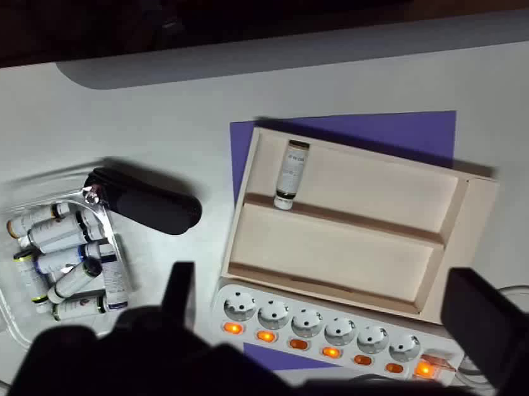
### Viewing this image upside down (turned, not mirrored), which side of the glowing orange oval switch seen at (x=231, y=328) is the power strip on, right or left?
Left

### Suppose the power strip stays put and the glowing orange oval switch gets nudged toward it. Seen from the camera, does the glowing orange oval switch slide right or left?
Right

